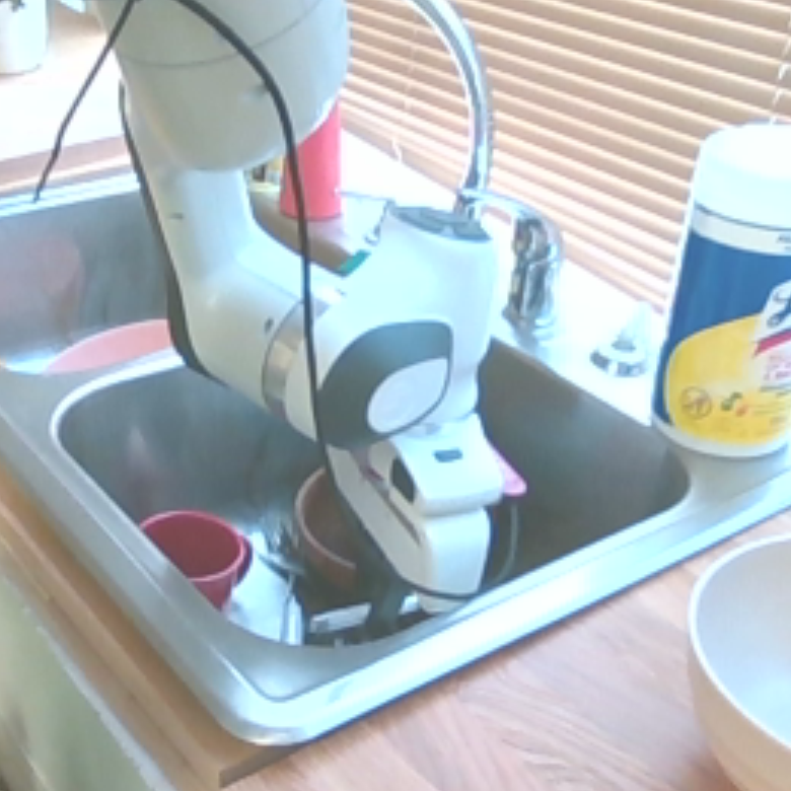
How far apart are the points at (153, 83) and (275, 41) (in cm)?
6.0
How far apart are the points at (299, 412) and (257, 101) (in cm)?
22.4
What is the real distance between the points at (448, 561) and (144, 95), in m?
0.378
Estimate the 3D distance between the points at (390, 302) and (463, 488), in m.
0.142
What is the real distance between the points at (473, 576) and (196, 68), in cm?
41.5
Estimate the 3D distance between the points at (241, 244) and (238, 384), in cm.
8.7
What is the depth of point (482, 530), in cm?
80.0
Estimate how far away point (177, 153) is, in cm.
57.6
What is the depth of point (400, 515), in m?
0.847
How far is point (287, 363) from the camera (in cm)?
70.7
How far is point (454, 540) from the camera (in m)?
0.794
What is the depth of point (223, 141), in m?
0.545
